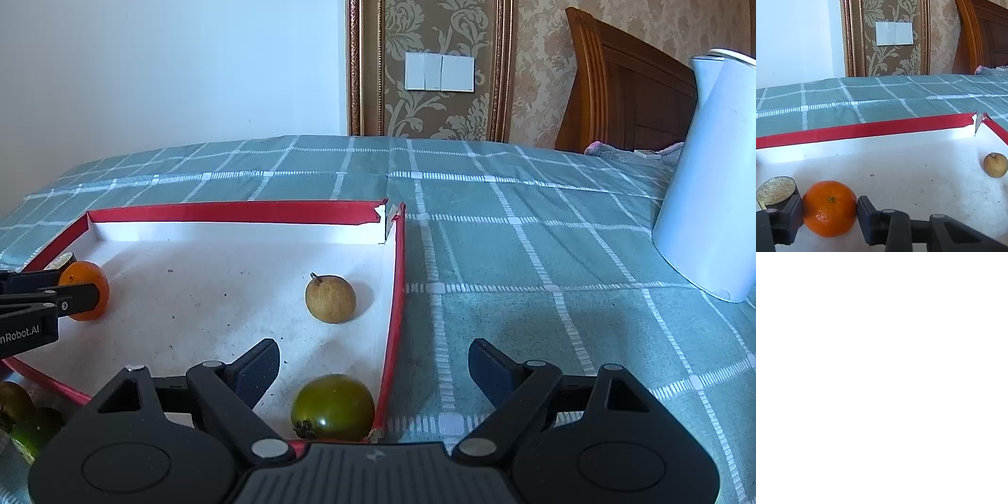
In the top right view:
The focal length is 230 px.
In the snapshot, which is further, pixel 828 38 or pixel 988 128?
pixel 828 38

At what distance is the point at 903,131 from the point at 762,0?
652mm

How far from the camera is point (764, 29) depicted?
2.078 feet

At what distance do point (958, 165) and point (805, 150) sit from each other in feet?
0.579

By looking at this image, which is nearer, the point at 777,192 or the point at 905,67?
the point at 777,192

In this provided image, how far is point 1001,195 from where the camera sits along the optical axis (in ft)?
0.703

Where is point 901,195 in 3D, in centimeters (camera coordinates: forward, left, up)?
(21.0, -2.0, -6.4)

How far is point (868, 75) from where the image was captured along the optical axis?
82.5 cm

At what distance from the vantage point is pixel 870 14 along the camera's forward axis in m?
0.739

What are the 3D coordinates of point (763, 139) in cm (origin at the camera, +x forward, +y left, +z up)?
(23.1, 13.1, -1.4)

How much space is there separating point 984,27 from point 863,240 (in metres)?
1.219

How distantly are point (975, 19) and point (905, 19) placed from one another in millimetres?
429

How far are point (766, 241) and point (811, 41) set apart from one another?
78.0 cm

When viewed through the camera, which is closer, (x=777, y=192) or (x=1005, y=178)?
(x=777, y=192)

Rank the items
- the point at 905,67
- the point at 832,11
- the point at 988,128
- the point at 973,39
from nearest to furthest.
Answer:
the point at 988,128 → the point at 832,11 → the point at 905,67 → the point at 973,39

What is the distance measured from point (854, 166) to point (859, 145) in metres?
0.030

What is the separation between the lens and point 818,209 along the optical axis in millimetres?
136

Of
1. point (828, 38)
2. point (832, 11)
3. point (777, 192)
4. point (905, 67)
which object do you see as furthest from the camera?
point (905, 67)

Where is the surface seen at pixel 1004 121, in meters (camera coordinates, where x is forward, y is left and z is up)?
(0.385, -0.229, 0.012)

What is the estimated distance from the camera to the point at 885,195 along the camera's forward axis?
0.209 meters

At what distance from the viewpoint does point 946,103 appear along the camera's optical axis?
434 millimetres

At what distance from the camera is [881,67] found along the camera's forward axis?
84.5cm

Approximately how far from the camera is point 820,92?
1.522 ft
